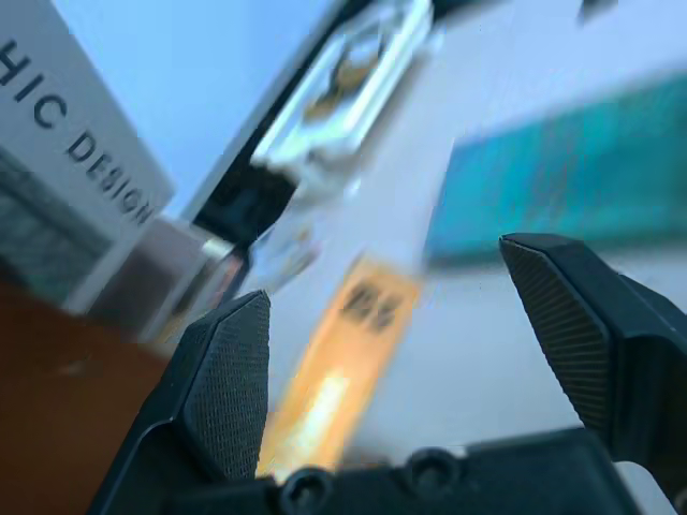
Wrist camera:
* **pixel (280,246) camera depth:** 590 mm
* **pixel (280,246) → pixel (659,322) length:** 547 mm
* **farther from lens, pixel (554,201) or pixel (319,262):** pixel (319,262)
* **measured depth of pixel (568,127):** 393 mm
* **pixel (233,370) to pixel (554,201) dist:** 335 mm
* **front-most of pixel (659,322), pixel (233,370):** pixel (659,322)
